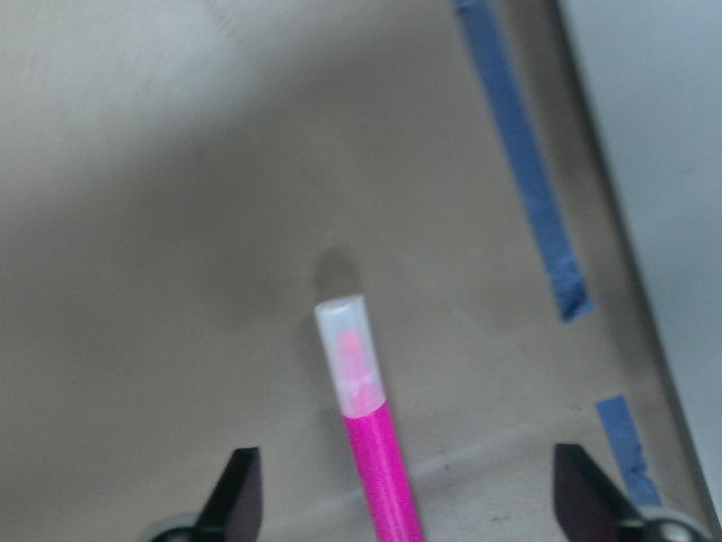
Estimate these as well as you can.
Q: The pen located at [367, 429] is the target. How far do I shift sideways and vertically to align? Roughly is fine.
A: 1 cm left and 0 cm up.
